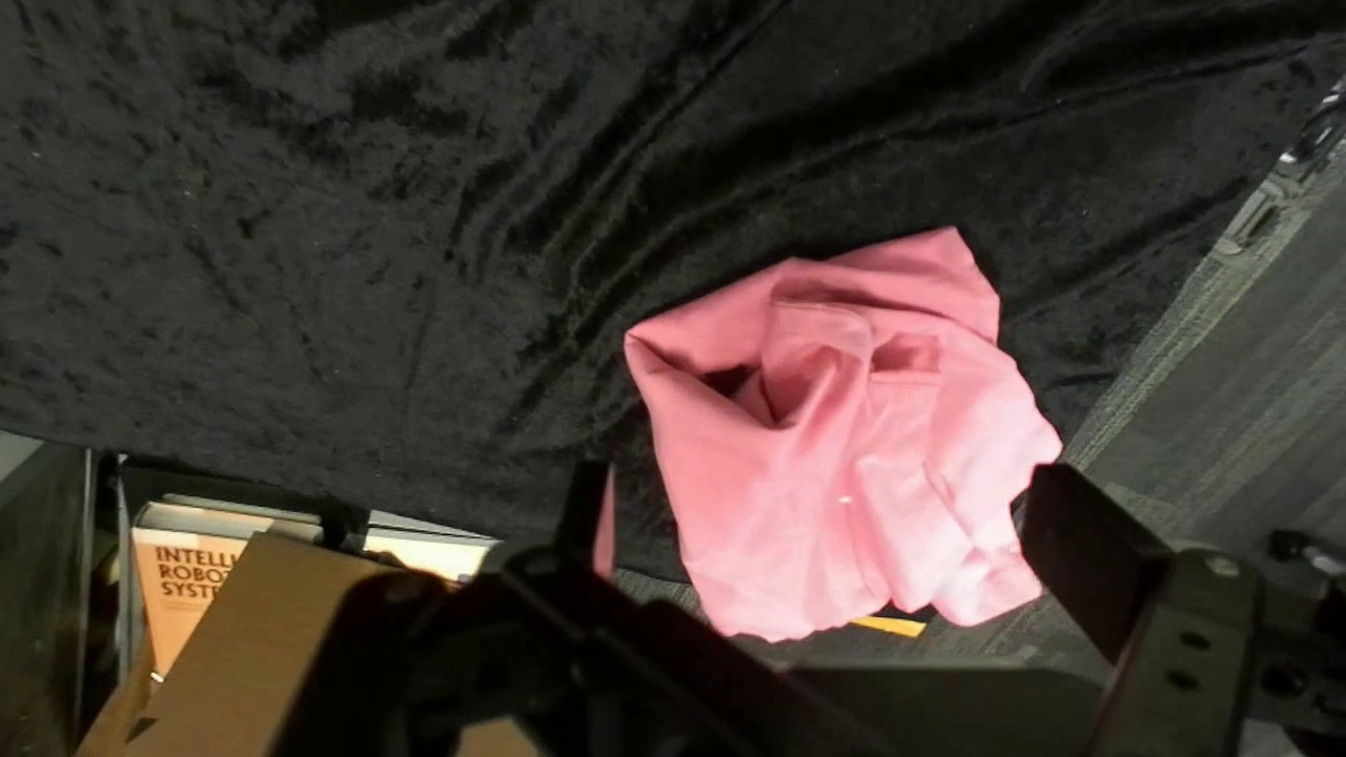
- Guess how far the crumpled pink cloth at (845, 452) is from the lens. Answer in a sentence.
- Measured from the camera, the crumpled pink cloth at (845, 452) is 31.4 centimetres away.
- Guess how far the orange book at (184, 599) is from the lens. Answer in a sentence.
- Measured from the camera, the orange book at (184, 599) is 87.7 centimetres away.
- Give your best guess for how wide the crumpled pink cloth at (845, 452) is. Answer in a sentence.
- The span of the crumpled pink cloth at (845, 452) from edge to edge is 16.8 centimetres.
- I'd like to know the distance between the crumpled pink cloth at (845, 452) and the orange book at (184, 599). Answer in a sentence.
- A string stretched from the crumpled pink cloth at (845, 452) to the orange book at (184, 599) would measure 87.2 centimetres.
